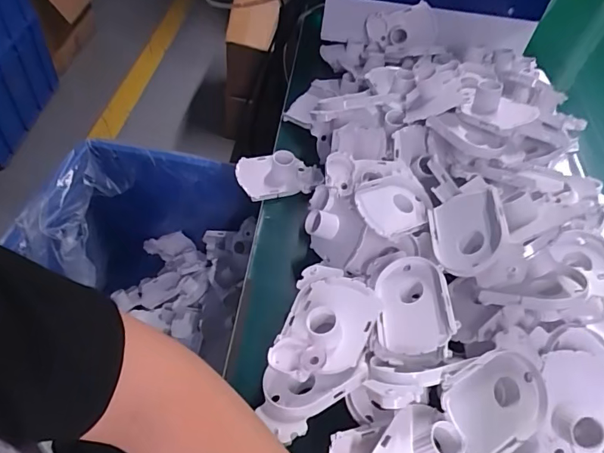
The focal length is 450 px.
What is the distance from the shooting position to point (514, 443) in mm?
338

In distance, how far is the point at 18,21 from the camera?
50.80 inches

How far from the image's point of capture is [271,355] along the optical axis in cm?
37.8

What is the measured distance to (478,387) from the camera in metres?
0.341

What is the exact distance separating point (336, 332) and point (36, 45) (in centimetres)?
149.2

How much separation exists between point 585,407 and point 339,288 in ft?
0.709

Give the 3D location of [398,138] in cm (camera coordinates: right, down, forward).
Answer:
(11.5, -10.4, 54.1)

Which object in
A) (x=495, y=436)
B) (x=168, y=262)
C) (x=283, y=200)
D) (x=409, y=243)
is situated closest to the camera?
(x=495, y=436)

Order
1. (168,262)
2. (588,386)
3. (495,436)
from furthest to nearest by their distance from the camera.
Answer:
(168,262)
(588,386)
(495,436)

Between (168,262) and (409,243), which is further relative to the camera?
(168,262)

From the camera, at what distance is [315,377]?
1.235ft

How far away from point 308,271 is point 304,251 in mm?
58

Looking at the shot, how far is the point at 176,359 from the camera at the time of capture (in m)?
0.308

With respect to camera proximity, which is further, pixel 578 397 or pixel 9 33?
pixel 9 33

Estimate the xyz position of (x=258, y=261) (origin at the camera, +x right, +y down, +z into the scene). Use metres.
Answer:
(-0.047, 0.038, 0.483)

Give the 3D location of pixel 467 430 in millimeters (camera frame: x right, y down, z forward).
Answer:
(121, 149, 333)

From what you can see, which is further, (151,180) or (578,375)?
(151,180)

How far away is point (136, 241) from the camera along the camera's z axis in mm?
895

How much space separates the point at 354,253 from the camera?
1.451ft

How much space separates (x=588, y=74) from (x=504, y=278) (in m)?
1.321

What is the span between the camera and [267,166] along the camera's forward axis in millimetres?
552

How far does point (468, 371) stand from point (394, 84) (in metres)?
0.365

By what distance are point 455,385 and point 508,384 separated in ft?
0.180
